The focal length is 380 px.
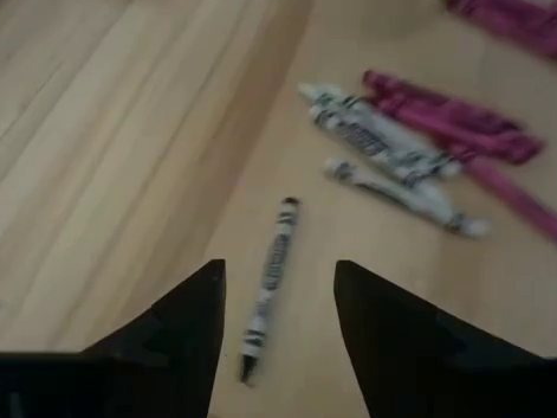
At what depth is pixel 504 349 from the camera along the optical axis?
6.3 centimetres

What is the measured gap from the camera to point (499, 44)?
0.812 ft

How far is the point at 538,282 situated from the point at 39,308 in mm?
244

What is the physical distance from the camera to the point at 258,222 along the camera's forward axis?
0.668ft

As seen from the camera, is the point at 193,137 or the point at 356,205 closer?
the point at 356,205

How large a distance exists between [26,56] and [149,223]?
0.182 m

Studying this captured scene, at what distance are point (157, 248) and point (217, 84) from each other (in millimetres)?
115

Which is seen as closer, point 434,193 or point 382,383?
point 382,383

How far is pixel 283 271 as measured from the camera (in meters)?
0.191

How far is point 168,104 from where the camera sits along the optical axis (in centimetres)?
24.3

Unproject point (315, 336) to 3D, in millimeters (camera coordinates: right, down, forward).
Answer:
(16, 59, 177)

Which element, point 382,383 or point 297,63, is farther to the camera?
point 297,63

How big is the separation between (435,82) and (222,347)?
0.638ft

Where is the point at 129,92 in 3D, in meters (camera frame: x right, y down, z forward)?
(-0.100, -0.078, 0.250)

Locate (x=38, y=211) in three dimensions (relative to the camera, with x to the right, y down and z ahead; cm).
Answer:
(-14.1, 0.1, 21.4)

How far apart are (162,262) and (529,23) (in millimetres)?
261

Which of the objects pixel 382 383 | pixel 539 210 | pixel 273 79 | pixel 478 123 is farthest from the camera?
pixel 273 79

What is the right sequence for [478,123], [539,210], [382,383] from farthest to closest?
[478,123] > [539,210] > [382,383]

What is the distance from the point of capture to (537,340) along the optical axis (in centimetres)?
17.3

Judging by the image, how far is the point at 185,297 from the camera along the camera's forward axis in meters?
0.077

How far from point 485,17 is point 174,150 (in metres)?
0.213

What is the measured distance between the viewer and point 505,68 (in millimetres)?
239

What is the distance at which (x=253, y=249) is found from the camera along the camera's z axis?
197 mm
